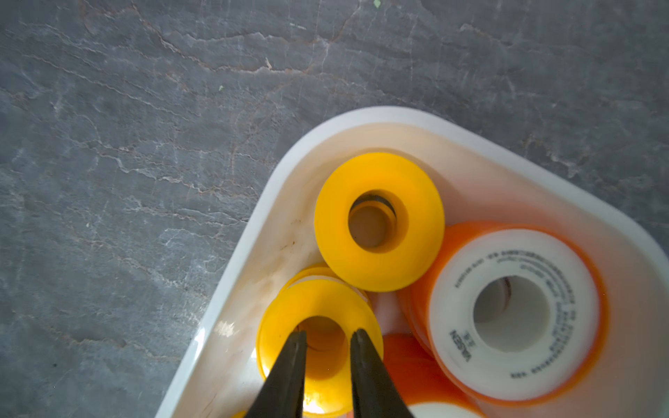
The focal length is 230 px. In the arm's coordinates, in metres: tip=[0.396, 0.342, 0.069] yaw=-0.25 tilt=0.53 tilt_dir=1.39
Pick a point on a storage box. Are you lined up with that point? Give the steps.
Storage box: at (253, 232)
Where the gripper would land: (329, 329)
Error right in the picture ≈ -0.028 m
Error up in the picture ≈ 0.041 m
Picture right, in the arm's axes = (cos(yaw), sin(yaw)) = (cos(-0.25), sin(-0.25)) = (0.969, -0.247)
Picture up, in the arm's axes = (-sin(yaw), cos(yaw)) = (0.247, 0.969)
Move = error right * picture right + error up * picture up = -0.028 * (0.969, -0.247) + 0.041 * (0.247, 0.969) = (-0.017, 0.047) m
Goal = tip + move = (0.396, 0.342) + (-0.017, 0.047) = (0.379, 0.389) m
Length of the move = sqrt((-0.017)^2 + 0.047^2) = 0.050 m
Lined up (within 0.02 m)? 0.050 >= 0.02, so no
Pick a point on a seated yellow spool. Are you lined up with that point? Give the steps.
Seated yellow spool: at (275, 340)
Where the gripper would land: (329, 329)
Error right in the picture ≈ -0.024 m
Error up in the picture ≈ -0.005 m
Picture right, in the arm's axes = (cos(yaw), sin(yaw)) = (cos(-0.25), sin(-0.25)) = (0.969, -0.247)
Picture up, in the arm's axes = (-sin(yaw), cos(yaw)) = (0.247, 0.969)
Move = error right * picture right + error up * picture up = -0.024 * (0.969, -0.247) + (-0.005) * (0.247, 0.969) = (-0.024, 0.001) m
Goal = tip + move = (0.396, 0.342) + (-0.024, 0.001) = (0.372, 0.343) m
Length of the move = sqrt((-0.024)^2 + 0.001^2) = 0.024 m
Lined up (within 0.02 m)? 0.024 >= 0.02, so no
